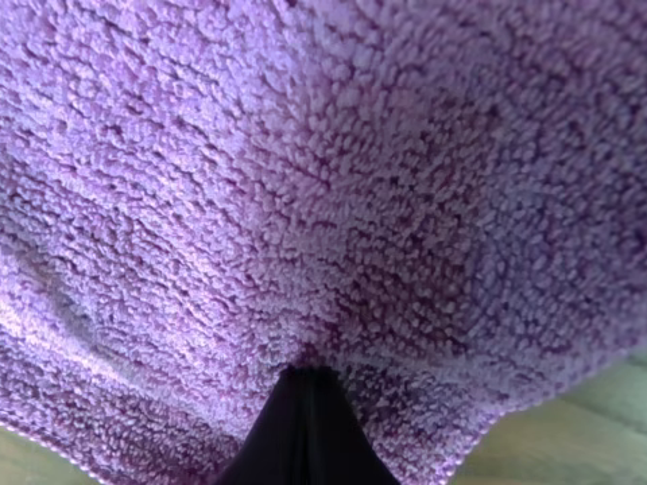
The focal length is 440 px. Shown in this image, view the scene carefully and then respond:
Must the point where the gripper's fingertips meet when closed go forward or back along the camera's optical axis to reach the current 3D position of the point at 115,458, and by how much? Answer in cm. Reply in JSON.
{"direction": "forward", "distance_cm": 2.1}

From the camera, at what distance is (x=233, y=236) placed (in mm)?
78

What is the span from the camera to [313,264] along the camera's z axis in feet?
0.26

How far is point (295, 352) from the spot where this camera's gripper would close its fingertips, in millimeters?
12

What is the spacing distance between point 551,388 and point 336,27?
77 millimetres

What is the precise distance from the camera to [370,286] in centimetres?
8.2

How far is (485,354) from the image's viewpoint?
0.08m

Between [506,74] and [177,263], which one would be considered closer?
[506,74]

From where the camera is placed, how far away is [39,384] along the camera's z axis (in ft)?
0.36

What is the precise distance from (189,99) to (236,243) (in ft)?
0.09

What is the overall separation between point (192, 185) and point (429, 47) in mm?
43

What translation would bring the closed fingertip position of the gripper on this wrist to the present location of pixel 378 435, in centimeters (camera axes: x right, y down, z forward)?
(1.7, 1.0, 0.5)

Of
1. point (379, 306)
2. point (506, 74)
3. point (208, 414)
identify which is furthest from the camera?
point (208, 414)

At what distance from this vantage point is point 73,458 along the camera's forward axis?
4.57 inches

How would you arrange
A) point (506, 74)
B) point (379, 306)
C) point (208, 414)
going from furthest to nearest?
1. point (208, 414)
2. point (379, 306)
3. point (506, 74)

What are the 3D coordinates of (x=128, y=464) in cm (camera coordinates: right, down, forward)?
(-5.3, 6.1, 11.6)

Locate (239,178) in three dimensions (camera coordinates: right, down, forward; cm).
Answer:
(-1.4, -1.1, 7.3)

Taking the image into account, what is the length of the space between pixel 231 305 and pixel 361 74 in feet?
0.16

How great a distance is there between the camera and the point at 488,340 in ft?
0.27

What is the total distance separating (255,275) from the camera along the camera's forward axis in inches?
3.27

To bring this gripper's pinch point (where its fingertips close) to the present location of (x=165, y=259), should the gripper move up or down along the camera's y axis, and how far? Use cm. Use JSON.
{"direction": "up", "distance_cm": 3.1}

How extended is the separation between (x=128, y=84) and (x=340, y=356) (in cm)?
6.4

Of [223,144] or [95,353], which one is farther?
[95,353]

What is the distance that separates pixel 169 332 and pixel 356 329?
4.0cm

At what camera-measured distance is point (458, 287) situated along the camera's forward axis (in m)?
0.08

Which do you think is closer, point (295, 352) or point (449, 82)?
point (449, 82)

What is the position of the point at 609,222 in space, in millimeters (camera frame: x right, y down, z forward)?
(45, -3, 70)
